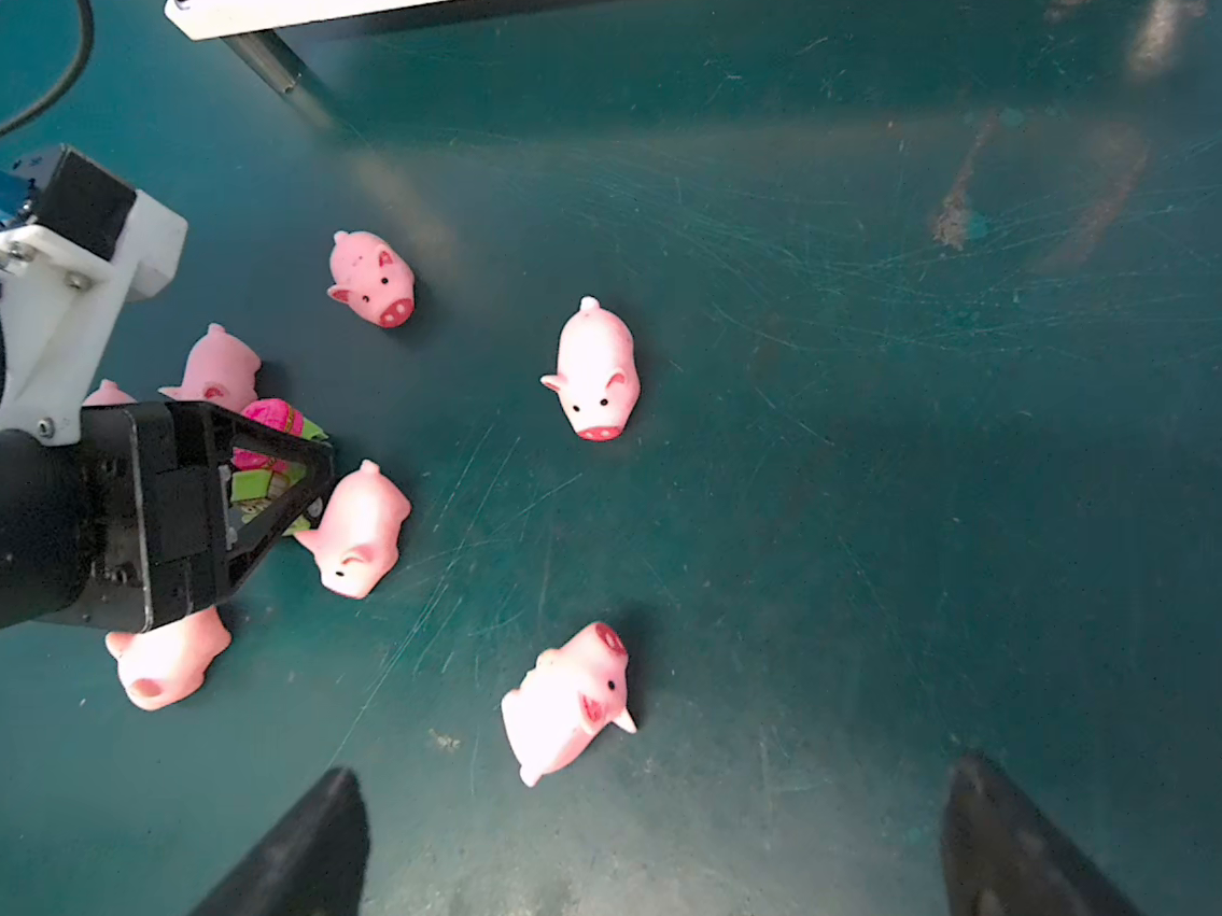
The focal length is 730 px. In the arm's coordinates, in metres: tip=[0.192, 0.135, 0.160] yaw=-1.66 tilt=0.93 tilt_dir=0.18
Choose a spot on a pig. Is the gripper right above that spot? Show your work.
Pig: pixel (598, 348)
Going straight down, the gripper lands at: (790, 762)
Error right in the image ≈ -0.055 m
Error up in the image ≈ 0.133 m
Image right, in the arm's axes = (cos(yaw), sin(yaw)) = (cos(-1.66), sin(-1.66)) = (-0.089, -0.996)
Image up, in the arm's axes = (-sin(yaw), cos(yaw)) = (0.996, -0.089)
Move = error right · image right + error up · image up = -0.055 · (-0.089, -0.996) + 0.133 · (0.996, -0.089) = (0.137, 0.043) m
New position = tip + move = (0.192, 0.135) + (0.137, 0.043) = (0.329, 0.178) m
Length of the move = √(0.137² + 0.043²) = 0.144 m
Lined up (within 0.02 m)? 0.144 ≥ 0.02, so no
